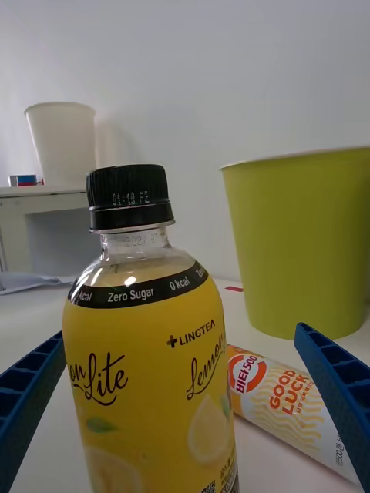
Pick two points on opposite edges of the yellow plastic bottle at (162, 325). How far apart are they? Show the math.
Physical size ≈ 5.9 cm
Edges: (63, 335), (223, 320)
Apparent size = √((223 - 63)² + (335 - 320)²) = 161 px
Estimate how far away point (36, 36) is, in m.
1.109
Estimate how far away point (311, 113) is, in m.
0.466
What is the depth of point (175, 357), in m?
0.096
